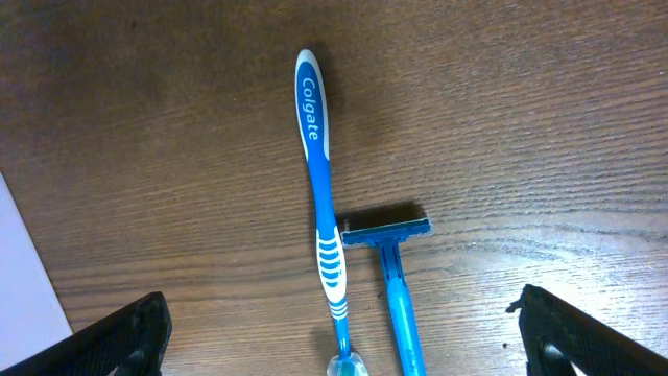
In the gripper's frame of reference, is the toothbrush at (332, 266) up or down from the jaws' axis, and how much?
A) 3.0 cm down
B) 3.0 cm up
A) 3.0 cm down

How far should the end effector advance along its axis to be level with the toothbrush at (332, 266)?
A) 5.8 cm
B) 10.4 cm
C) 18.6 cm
A) 5.8 cm

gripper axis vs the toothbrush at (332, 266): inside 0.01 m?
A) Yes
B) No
B) No

